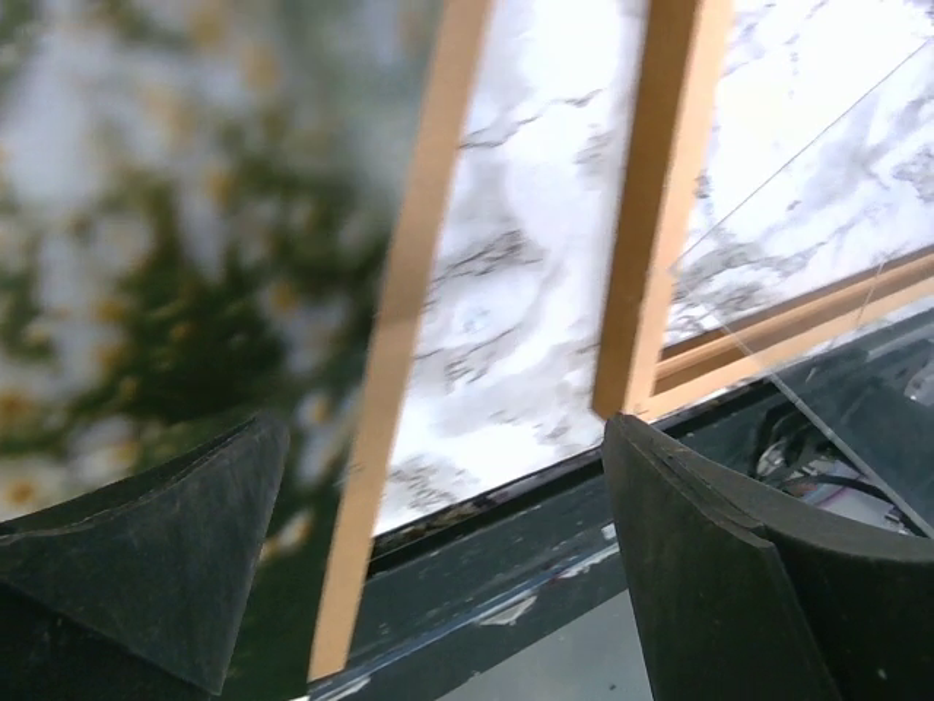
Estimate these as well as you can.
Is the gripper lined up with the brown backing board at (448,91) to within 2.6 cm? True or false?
False

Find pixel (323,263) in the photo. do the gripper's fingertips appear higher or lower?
Lower

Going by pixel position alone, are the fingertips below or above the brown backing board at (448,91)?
Below

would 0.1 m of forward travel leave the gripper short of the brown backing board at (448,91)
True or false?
False

